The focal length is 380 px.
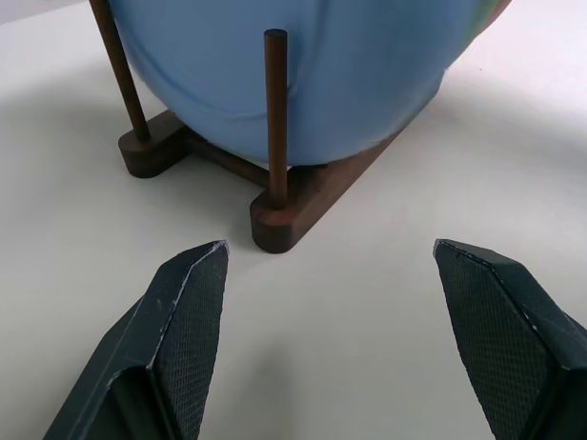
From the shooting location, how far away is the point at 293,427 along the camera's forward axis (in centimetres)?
12.1

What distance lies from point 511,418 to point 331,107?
0.112 metres

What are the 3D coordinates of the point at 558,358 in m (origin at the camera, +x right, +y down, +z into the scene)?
(0.041, 0.022, 0.057)

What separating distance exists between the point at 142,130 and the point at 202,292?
6.24 inches

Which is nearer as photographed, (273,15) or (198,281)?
(198,281)

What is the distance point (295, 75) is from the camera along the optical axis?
135 mm

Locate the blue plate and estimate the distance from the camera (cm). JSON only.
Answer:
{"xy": [298, 76], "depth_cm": 13.5}

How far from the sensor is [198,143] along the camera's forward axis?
22.4 cm

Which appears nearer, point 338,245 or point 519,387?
point 519,387

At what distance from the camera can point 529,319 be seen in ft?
0.208

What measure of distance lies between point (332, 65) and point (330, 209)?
0.091m

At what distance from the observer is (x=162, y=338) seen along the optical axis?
0.061m

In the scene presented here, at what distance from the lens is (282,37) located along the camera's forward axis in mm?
123

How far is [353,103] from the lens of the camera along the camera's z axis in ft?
0.464

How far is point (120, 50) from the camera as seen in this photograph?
184 millimetres

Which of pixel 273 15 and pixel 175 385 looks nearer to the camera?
pixel 175 385

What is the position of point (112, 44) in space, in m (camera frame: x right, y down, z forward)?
(-0.087, -0.085, 0.180)
